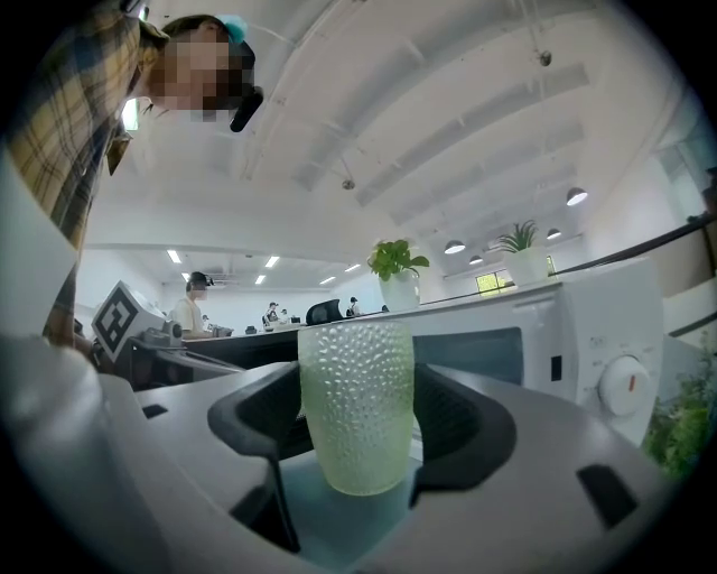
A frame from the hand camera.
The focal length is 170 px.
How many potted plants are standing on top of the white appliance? There are two potted plants on top of it.
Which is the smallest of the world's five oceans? The Arctic Ocean
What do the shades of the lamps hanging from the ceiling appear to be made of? Probably metal
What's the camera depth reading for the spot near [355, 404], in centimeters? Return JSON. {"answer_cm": 7.2}
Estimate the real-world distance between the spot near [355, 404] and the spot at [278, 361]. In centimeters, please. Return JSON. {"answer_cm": 25.0}
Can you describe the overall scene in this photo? A wide fisheye view shows a bumpy, pale green cup between dark gripper jaws, with a white appliance topped by plants just behind it. A person in a plaid shirt leans in from the left, and other people are at work in the background of a bright, white-ceilinged room.
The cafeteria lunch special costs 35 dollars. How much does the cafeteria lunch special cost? 35 dollars
